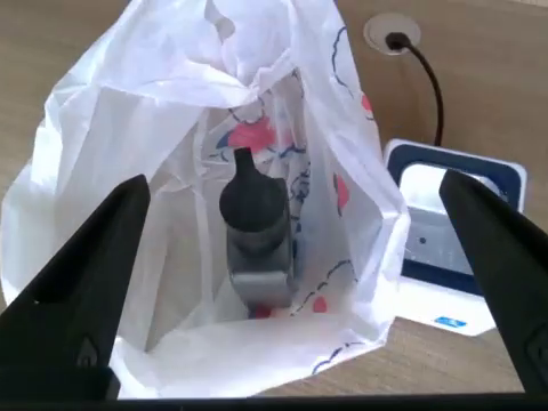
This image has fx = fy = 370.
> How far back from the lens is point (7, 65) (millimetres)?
~393 millimetres
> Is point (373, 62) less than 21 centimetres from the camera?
no
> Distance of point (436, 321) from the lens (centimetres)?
~26.1 centimetres
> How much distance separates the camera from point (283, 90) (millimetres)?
~309 millimetres
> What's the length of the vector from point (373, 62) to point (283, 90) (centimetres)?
~12.4 centimetres
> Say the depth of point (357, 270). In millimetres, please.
~205 millimetres
